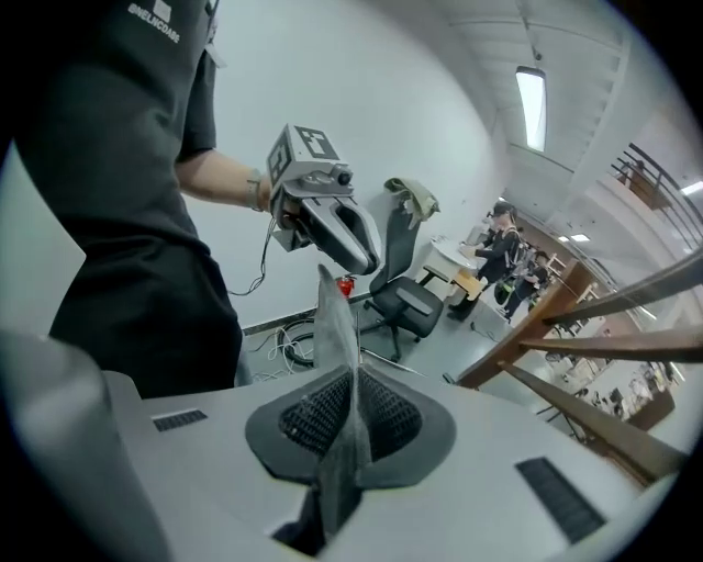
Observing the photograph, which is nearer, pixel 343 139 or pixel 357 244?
pixel 357 244

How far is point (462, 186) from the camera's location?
1.587 metres

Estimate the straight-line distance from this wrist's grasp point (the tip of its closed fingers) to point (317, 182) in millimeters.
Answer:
183

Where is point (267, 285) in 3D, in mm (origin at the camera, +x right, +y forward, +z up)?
(-573, 1006, -28)

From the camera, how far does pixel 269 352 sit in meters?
1.074

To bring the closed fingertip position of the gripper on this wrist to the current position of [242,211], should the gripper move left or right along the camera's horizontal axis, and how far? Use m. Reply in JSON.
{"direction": "left", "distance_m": 0.535}

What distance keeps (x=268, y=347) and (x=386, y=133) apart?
1.638 meters

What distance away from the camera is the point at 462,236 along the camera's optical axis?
244.7 centimetres

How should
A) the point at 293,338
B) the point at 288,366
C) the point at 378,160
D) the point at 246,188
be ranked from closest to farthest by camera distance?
1. the point at 246,188
2. the point at 378,160
3. the point at 288,366
4. the point at 293,338

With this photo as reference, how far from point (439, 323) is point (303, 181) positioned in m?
2.124

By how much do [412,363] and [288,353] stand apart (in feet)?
3.390

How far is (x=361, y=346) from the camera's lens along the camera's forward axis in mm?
1359

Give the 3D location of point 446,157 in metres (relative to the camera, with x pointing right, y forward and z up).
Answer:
(0.811, 1.170, 1.111)

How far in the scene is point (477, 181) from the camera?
5.629ft

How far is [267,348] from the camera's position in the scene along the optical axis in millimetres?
1092

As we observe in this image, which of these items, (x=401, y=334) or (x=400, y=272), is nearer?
(x=400, y=272)

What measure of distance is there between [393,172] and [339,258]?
114.8cm

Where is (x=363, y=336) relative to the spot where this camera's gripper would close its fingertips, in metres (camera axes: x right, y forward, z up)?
(0.073, 1.343, -0.440)

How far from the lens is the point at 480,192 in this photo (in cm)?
195.0

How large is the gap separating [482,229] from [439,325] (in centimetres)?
212.8

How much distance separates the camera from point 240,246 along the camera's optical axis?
29.84 inches

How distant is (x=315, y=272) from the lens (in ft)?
3.890

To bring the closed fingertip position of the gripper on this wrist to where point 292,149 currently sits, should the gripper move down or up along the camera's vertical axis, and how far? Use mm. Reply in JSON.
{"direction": "up", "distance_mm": 189}

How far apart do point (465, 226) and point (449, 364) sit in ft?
6.785

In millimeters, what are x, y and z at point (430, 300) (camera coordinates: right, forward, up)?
(627, 1328, -157)

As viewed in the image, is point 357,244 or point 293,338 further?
point 293,338

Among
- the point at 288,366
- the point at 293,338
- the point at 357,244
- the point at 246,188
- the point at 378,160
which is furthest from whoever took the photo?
the point at 293,338
